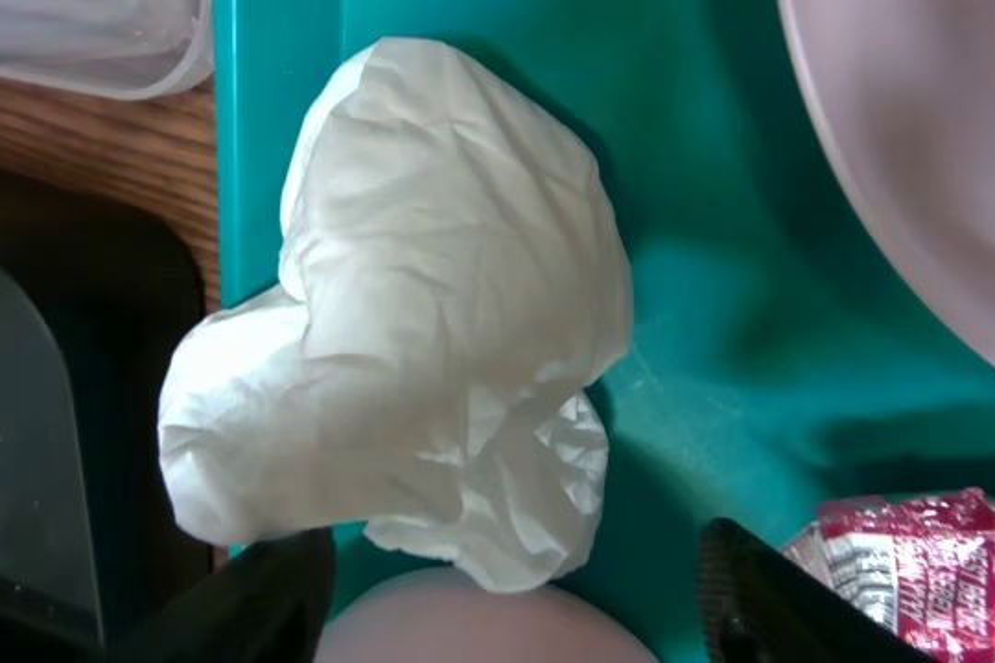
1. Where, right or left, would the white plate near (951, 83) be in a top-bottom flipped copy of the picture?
Right
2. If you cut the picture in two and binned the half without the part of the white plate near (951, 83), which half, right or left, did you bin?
Left
